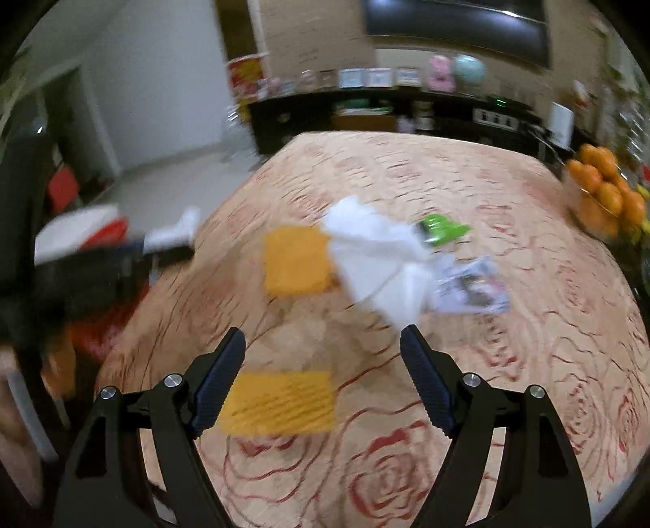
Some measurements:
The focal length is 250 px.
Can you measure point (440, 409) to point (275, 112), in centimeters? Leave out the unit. 152.4
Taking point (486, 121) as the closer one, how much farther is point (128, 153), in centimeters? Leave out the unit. 136.4
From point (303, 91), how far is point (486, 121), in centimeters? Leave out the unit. 98.8
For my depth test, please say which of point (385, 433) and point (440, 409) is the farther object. point (385, 433)
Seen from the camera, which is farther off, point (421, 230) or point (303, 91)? point (303, 91)
